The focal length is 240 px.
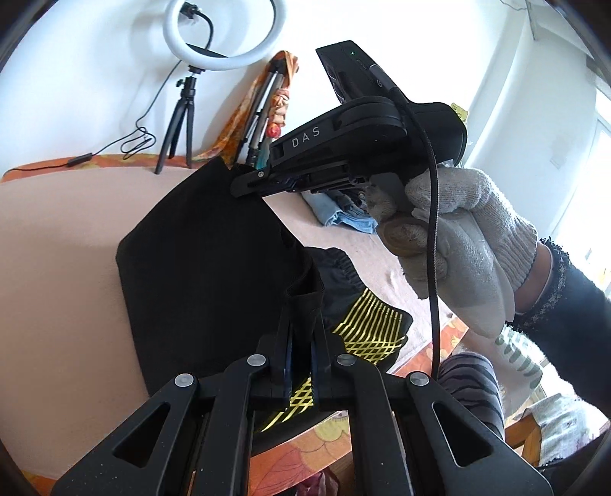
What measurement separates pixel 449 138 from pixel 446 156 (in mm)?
15

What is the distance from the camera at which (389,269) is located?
1.548 feet

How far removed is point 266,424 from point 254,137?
552 millimetres

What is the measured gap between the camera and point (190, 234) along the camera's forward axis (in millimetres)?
183

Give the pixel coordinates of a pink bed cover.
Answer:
[57,248]

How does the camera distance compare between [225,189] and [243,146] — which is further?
[243,146]

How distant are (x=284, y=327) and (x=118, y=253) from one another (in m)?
0.237

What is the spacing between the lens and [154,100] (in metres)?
0.371

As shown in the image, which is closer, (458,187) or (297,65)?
(458,187)

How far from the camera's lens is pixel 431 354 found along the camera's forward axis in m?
0.315

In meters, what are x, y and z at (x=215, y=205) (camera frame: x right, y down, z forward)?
(-0.072, -0.040, 0.186)

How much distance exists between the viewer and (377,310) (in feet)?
1.012

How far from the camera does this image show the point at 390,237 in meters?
0.145

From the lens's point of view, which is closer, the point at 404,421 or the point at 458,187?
the point at 404,421

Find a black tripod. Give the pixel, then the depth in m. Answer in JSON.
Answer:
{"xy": [179, 114], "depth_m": 0.361}

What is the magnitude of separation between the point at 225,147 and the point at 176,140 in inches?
5.20

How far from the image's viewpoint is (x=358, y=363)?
7.1 cm

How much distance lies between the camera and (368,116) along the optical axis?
0.102m

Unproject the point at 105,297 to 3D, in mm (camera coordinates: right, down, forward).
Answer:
(-207, 47, 180)
